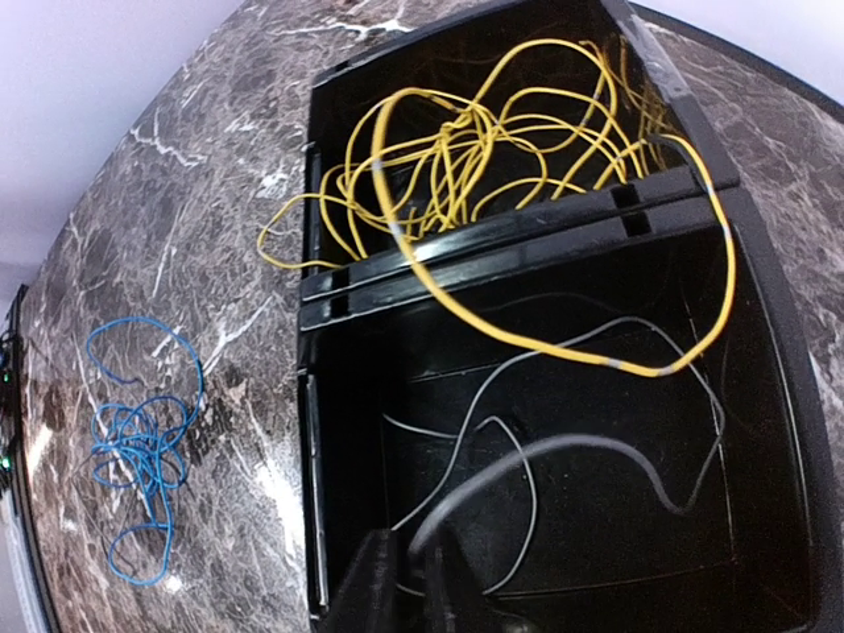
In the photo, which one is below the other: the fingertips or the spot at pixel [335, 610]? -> The spot at pixel [335, 610]
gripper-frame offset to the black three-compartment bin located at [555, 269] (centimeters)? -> 3.8 right / 4.9 up / 4.7 forward
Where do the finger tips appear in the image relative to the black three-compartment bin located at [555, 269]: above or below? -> Below
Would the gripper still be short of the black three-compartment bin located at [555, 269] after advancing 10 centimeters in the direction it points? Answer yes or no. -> No
